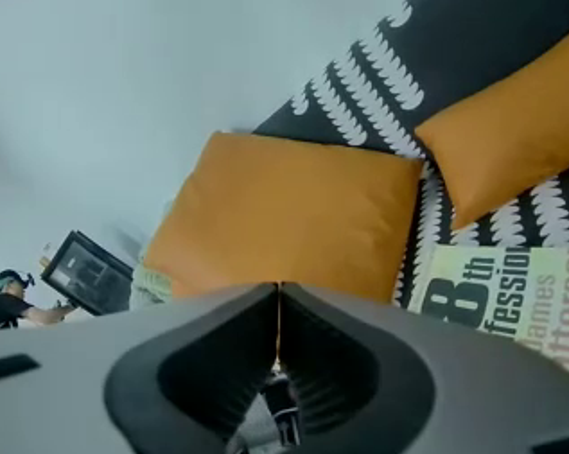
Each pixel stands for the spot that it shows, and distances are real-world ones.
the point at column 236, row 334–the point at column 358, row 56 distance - 0.48 m
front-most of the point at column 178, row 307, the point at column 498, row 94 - The point at column 178, row 307
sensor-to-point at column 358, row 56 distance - 0.40 m
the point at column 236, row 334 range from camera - 0.09 m
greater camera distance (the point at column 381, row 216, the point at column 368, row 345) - The point at column 381, row 216
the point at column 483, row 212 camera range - 0.34 m
